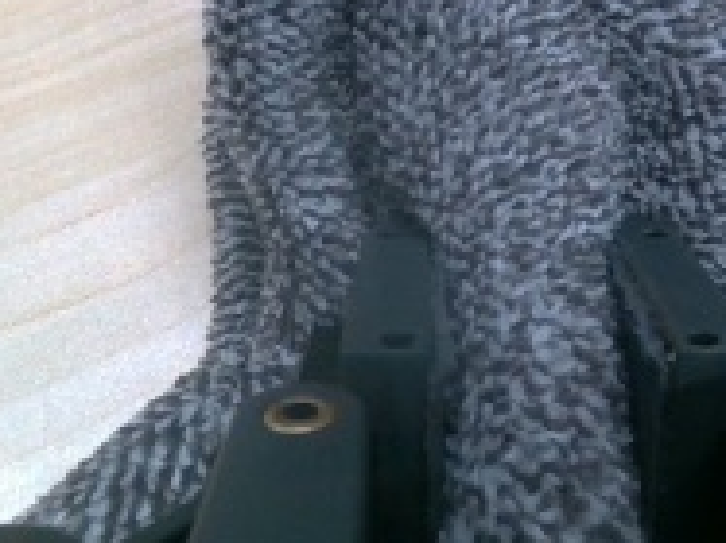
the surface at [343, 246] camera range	4in
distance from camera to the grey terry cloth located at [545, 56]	3in
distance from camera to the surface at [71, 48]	5in
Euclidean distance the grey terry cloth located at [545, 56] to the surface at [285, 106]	1in
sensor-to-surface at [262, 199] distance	4in
